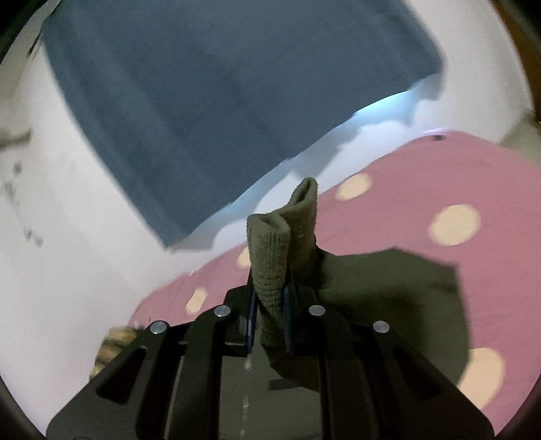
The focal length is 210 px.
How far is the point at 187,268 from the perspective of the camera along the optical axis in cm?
99.6

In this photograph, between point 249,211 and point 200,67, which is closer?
point 200,67

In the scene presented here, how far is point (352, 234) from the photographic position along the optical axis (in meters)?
0.44

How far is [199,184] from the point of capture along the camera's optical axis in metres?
0.70

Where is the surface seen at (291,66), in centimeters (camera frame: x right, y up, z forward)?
(6.0, 47.2, 52.5)

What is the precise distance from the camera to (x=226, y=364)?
36.4cm

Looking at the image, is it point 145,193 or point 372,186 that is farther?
point 145,193

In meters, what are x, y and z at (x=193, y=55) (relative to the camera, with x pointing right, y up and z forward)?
(-0.254, 0.532, 0.491)

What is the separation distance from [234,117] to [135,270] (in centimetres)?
101.6

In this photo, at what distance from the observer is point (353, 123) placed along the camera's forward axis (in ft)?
2.23

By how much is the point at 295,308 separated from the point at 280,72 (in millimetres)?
662

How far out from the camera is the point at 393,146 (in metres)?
0.71

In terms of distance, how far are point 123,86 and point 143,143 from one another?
0.822ft

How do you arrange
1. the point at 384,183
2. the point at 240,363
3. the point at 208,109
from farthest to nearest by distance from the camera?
1. the point at 208,109
2. the point at 384,183
3. the point at 240,363

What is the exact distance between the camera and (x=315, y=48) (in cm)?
49.2

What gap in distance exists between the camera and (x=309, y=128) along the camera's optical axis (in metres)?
0.61

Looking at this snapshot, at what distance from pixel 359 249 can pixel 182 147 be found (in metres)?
0.62

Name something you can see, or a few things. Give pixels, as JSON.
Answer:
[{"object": "jacket", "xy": [388, 290]}]
